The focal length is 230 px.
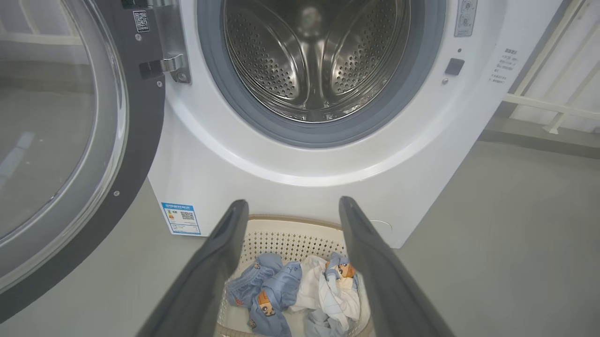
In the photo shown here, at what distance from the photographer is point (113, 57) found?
23.7 centimetres

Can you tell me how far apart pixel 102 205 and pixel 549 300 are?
37.72 inches

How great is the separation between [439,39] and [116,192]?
0.476 meters

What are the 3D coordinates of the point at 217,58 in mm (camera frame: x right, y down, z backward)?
(-117, -147, -334)

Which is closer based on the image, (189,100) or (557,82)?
(189,100)

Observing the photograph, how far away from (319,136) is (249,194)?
0.597 ft

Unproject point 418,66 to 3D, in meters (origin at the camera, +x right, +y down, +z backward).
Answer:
(0.174, -0.139, -0.340)

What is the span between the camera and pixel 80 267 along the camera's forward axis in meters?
0.480

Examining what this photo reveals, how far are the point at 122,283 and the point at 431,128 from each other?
0.673 m

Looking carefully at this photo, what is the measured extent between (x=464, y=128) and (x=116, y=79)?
19.57 inches

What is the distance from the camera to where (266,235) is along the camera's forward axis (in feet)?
1.695

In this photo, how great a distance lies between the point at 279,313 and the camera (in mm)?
409

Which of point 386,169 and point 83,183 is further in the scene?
point 386,169

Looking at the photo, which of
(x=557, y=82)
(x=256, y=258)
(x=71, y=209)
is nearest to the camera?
(x=71, y=209)

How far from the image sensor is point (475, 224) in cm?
73.6

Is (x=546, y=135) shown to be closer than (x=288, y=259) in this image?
No

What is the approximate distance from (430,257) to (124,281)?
0.728m

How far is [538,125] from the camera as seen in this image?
1329mm

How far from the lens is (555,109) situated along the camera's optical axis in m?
1.188

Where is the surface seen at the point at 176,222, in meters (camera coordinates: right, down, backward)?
(-0.276, 0.137, -0.522)

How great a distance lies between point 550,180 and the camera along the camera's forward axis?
39.26 inches

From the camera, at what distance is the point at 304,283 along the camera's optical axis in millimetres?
460

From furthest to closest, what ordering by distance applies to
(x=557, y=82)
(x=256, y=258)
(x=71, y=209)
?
1. (x=557, y=82)
2. (x=256, y=258)
3. (x=71, y=209)
